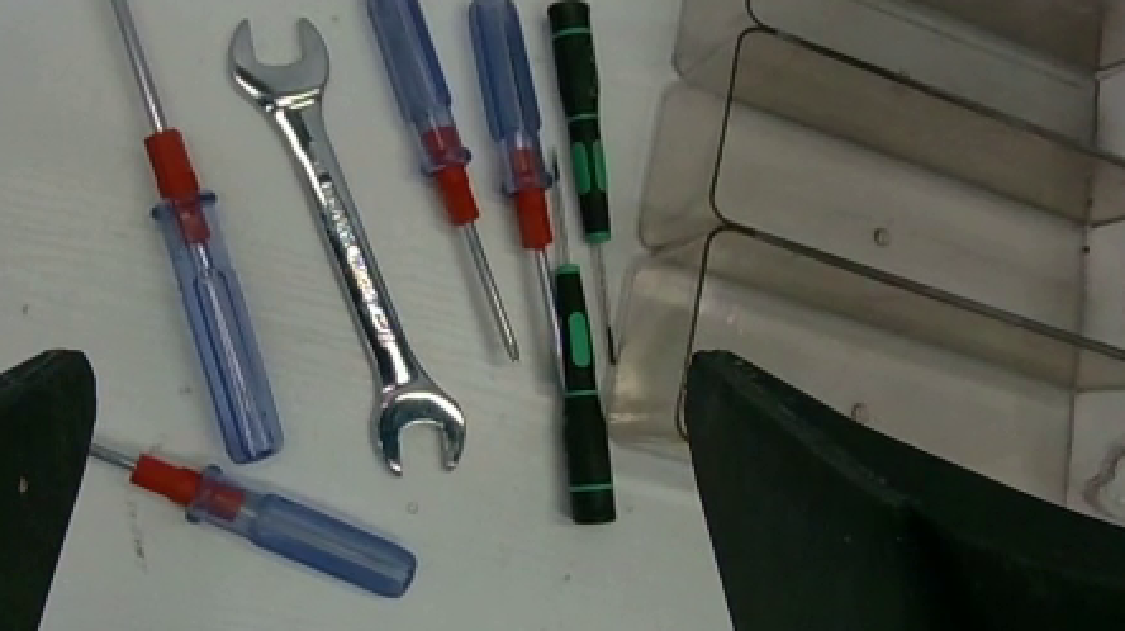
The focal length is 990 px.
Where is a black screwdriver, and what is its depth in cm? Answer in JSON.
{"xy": [566, 19], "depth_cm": 39.6}
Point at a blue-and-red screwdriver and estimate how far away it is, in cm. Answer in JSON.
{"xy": [495, 19], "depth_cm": 38.9}
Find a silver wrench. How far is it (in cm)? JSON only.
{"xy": [285, 95], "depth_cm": 37.3}
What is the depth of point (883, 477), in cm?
9.2
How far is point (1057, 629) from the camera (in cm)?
6.2
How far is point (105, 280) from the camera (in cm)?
34.7
